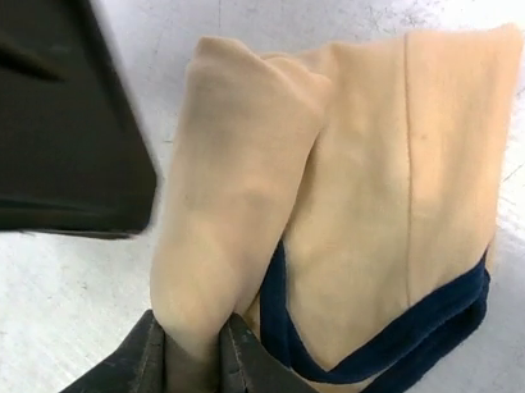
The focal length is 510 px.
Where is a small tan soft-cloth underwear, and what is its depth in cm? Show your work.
Pixel: (336, 167)
Endpoints: (162, 227), (496, 213)
Size in the image = √((496 − 162)² + (227 − 213)²) = 334 px
Real size ≈ 8.1 cm
Distance = focal length × real size ÷ size in the image = 510 × 8.1 ÷ 334 = 12.4 cm
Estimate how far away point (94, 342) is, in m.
0.176
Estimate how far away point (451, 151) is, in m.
0.121
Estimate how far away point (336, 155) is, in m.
0.134
